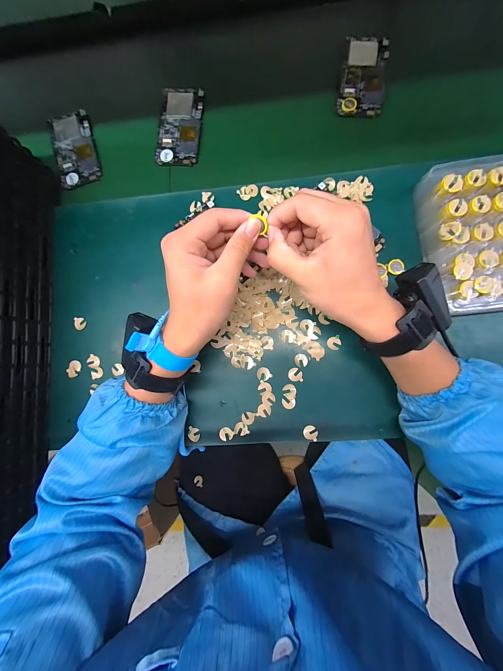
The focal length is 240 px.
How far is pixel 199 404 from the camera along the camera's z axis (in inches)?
12.67

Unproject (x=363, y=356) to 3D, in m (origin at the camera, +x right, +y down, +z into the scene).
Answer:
(0.145, 0.027, 0.308)

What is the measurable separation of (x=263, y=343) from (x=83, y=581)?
0.28m

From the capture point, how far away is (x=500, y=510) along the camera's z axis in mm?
216

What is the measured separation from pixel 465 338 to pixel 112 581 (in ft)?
1.54

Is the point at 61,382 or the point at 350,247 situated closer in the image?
the point at 350,247

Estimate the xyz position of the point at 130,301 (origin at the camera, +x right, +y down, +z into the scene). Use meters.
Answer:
(-0.175, -0.050, 0.345)

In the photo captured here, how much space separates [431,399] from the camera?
0.23 metres

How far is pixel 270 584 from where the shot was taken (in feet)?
0.76

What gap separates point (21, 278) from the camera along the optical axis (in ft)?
0.98

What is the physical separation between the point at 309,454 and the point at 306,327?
0.39 metres

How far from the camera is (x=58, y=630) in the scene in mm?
177

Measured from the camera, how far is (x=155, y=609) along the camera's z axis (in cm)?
23.8

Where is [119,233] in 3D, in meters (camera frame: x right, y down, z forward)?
(-0.189, -0.145, 0.340)

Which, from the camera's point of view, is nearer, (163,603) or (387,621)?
(387,621)

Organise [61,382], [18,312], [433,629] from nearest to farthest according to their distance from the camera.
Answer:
[433,629]
[18,312]
[61,382]

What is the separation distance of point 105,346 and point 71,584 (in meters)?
0.24

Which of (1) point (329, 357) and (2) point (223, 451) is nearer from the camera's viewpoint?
(1) point (329, 357)

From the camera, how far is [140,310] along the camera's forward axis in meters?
0.35

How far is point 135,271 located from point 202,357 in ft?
0.52

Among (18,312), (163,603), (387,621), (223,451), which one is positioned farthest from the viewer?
(223,451)

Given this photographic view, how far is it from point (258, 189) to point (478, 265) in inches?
11.05

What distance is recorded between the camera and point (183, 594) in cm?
25.7
